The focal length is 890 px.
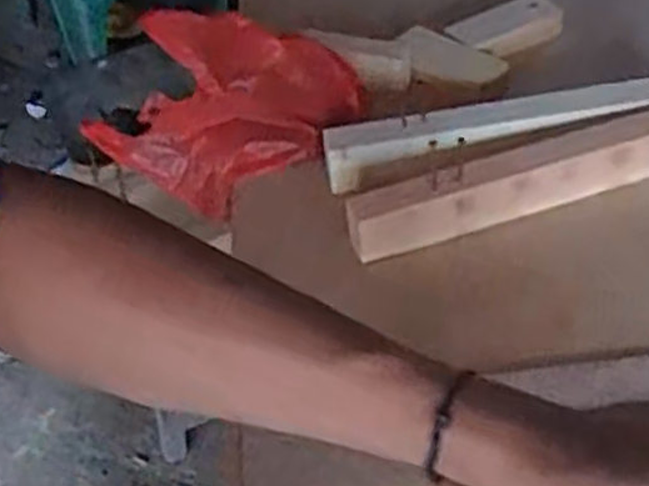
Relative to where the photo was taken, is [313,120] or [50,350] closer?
[50,350]

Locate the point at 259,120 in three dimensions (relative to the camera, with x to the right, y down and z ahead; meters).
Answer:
(-0.073, -0.138, 1.007)

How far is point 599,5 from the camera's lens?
1.157 m

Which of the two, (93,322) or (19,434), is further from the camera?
(19,434)

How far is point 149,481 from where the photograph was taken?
66.36 inches

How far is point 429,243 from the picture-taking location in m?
0.900

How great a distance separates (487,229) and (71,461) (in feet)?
3.766

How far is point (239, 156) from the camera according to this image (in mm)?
1038

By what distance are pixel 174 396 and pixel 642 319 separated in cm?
57.1

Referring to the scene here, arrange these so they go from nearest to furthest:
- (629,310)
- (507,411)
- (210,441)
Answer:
1. (507,411)
2. (629,310)
3. (210,441)

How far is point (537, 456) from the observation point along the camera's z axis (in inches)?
12.87

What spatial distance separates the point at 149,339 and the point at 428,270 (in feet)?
1.859

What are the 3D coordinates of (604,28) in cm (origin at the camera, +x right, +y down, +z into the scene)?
(35.7, -27.4, 112.3)

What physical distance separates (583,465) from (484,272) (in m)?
0.556

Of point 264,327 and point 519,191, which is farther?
point 519,191

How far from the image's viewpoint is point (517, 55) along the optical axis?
1.124m

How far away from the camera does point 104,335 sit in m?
0.376

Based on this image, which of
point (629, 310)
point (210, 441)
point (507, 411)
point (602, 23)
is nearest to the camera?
point (507, 411)

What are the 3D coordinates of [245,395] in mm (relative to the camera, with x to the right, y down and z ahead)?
(-32, 63, 368)

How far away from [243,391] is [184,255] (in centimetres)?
6.5

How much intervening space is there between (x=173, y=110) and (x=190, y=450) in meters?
0.896

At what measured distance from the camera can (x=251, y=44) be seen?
0.940 meters

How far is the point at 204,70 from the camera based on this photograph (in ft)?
3.080
